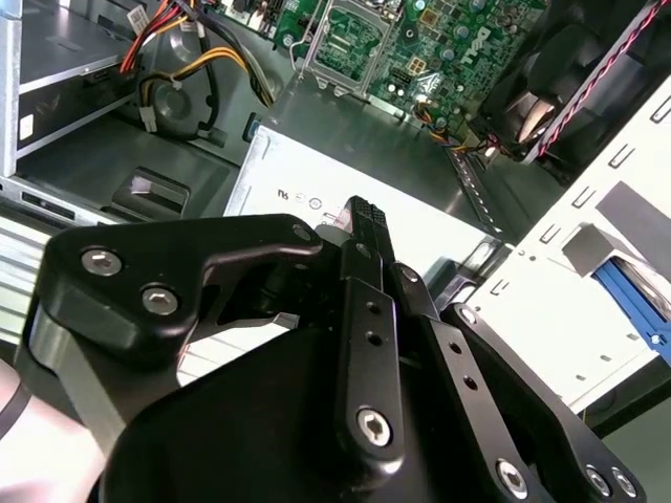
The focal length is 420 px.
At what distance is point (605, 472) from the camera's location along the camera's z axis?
0.08 m

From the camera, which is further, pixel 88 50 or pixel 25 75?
pixel 88 50

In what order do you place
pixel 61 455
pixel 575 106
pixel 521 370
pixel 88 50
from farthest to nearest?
pixel 61 455 → pixel 88 50 → pixel 575 106 → pixel 521 370

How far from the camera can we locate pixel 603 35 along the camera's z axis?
189 millimetres

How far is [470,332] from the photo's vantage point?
0.11 meters

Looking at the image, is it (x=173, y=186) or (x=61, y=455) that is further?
(x=61, y=455)

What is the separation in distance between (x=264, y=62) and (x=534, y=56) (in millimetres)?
188

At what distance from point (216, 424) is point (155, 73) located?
299 millimetres

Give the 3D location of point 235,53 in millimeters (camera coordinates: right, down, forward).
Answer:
(-68, -135, 284)

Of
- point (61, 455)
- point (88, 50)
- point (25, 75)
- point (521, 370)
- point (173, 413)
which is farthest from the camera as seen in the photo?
point (61, 455)

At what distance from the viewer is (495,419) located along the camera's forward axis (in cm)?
7.6

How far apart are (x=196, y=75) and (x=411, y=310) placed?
0.968ft

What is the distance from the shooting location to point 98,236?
0.08 meters

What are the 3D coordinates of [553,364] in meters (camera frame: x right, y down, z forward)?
(0.262, 0.137, 0.492)

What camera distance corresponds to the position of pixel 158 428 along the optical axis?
5.7cm

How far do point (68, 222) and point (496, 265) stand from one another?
0.23 m

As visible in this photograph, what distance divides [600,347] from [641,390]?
63.46 inches

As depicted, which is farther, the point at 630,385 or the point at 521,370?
the point at 630,385

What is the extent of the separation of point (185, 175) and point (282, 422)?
0.28 meters

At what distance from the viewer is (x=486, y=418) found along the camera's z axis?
75 millimetres

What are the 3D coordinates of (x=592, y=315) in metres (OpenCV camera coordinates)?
(0.282, 0.072, 0.448)

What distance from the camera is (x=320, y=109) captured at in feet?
0.83

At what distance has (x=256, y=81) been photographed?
299mm
